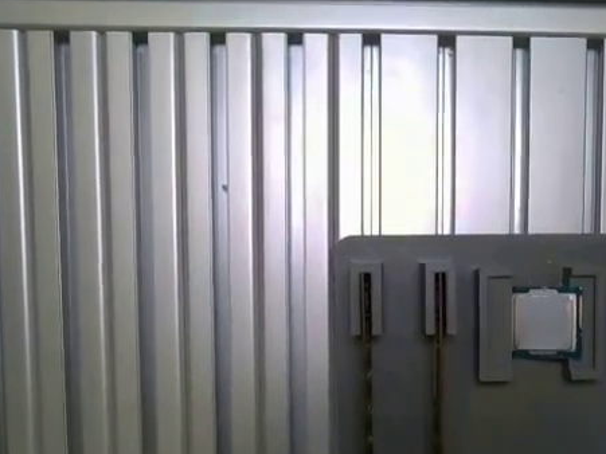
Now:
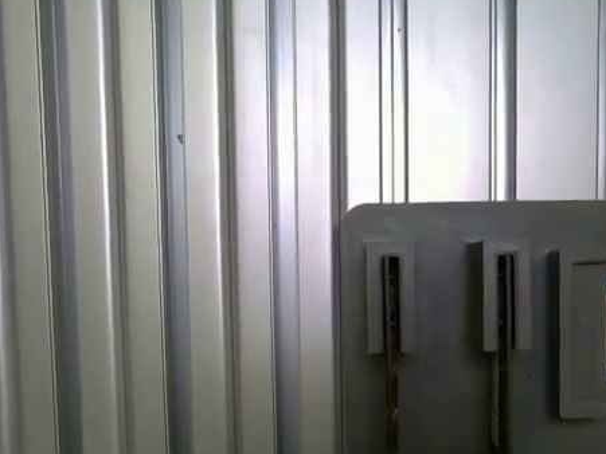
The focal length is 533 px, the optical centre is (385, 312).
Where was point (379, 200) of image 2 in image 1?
[361, 234]
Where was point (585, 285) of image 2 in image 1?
[496, 292]
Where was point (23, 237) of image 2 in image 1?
[118, 255]
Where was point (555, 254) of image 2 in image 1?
[477, 271]
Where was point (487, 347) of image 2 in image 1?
[428, 332]
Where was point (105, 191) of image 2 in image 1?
[174, 225]
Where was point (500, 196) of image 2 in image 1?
[444, 231]
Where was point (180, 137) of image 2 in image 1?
[225, 187]
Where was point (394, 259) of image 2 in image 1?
[367, 275]
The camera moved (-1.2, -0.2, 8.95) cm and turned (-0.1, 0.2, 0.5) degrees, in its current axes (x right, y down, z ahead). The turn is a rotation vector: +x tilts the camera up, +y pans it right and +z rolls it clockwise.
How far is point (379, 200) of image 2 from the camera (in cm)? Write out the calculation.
Same point in image 1: (361, 234)
Lens distortion: small
Corrected for the turn = (361, 234) rotated by (0.1, -0.2, -0.5) degrees = (358, 233)
Shift in y = 233 − 200 = 33 px
Pixels from centre = 233 − 312 = -79 px
Depth = (focal length × move down − pixels from centre × move ahead) / shift = (533 × (-0.2) − (-79) × 8.95) / 33 = (-106.6 − (-707.05)) / 33 = 600.45 / 33 = 18.2 cm
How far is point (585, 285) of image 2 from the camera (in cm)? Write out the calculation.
Same point in image 1: (496, 292)
Lens distortion: small
Corrected for the turn = (496, 292) rotated by (0.1, -0.2, -0.5) degrees = (494, 290)
Shift in x = 494 − 585 = -91 px
Pixels from centre = 494 − 385 = 109 px
Depth = (focal length × move right − pixels from centre × move ahead) / shift = (533 × (-1.2) − 109 × 8.95) / (-91) = (-639.6 − 975.55) / (-91) = -1615.15 / (-91) = 17.7 cm
